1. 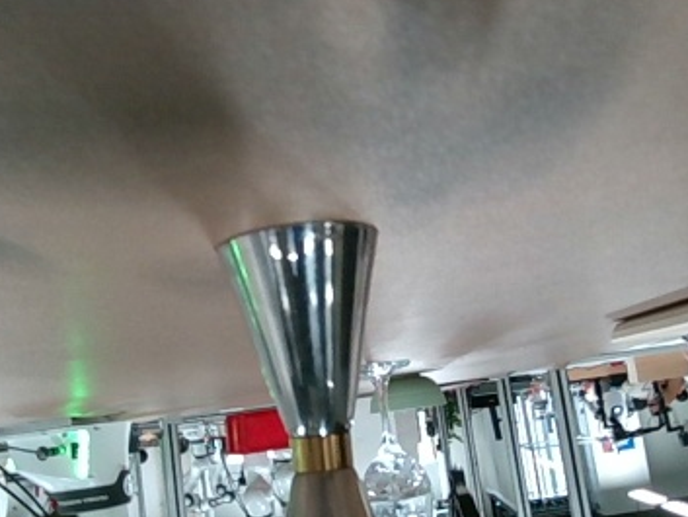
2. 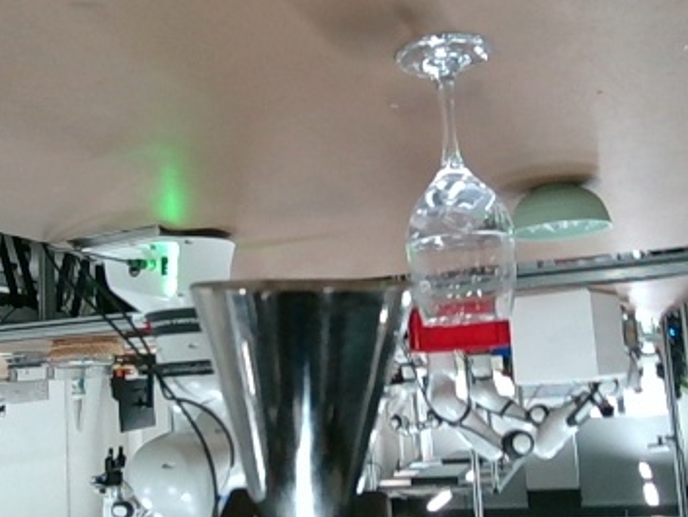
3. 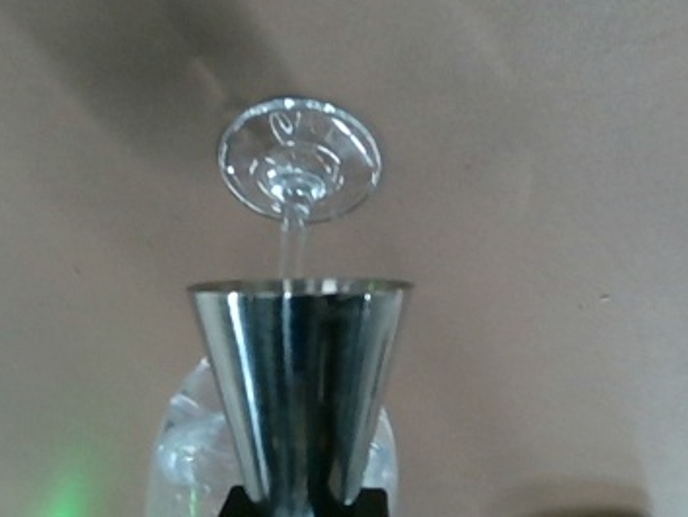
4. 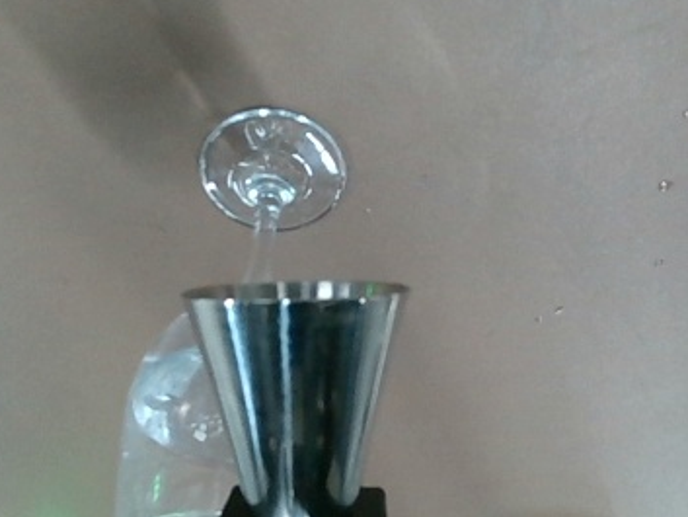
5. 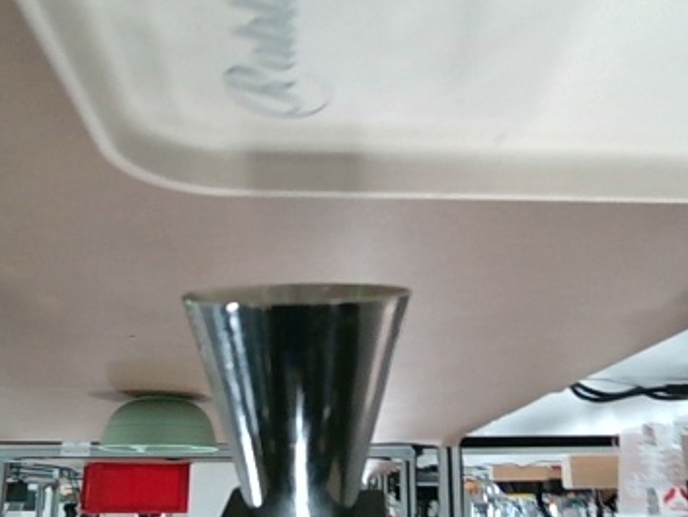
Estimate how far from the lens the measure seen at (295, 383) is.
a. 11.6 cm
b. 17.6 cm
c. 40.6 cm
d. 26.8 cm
a
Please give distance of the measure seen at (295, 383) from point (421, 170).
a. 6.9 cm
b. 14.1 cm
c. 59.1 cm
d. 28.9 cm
b
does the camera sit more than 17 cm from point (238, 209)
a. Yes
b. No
a
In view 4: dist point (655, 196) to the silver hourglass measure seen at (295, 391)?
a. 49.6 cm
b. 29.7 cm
b
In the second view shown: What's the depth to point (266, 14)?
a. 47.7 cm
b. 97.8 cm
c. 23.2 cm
a
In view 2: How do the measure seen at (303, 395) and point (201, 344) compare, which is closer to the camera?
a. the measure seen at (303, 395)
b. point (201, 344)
a
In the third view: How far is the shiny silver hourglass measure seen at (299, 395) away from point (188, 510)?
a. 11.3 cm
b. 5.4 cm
a
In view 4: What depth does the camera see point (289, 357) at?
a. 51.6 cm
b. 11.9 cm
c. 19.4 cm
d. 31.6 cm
b
